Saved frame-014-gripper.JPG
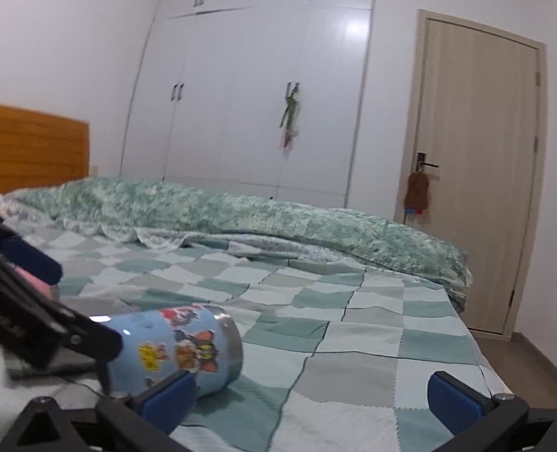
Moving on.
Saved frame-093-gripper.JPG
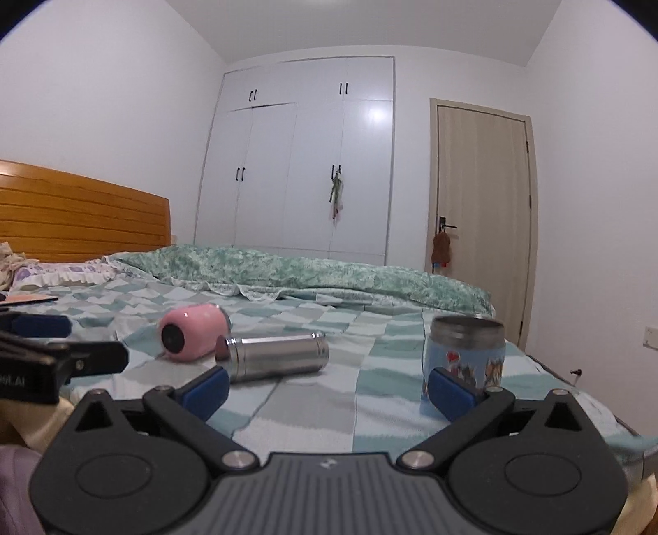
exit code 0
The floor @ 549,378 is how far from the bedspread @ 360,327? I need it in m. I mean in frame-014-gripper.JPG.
~1.64 m
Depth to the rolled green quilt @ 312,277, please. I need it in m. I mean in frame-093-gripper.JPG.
That's 1.18 m.
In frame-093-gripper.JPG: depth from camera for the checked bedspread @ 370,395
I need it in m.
0.35 m from the camera.
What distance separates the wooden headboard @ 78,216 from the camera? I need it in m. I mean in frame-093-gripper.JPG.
1.26 m.
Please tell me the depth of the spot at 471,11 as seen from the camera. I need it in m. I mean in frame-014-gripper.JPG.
Maybe 1.89 m.
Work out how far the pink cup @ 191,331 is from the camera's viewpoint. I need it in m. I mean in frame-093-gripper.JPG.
About 0.40 m from the camera.
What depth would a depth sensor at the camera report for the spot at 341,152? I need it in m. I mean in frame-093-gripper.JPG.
Close to 2.28 m.
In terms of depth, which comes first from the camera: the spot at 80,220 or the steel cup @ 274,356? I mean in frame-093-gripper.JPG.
It's the steel cup @ 274,356.
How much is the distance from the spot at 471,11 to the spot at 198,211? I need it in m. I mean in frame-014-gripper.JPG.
Somewhere around 2.26 m.
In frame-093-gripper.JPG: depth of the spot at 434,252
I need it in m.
Looks like 2.17 m.
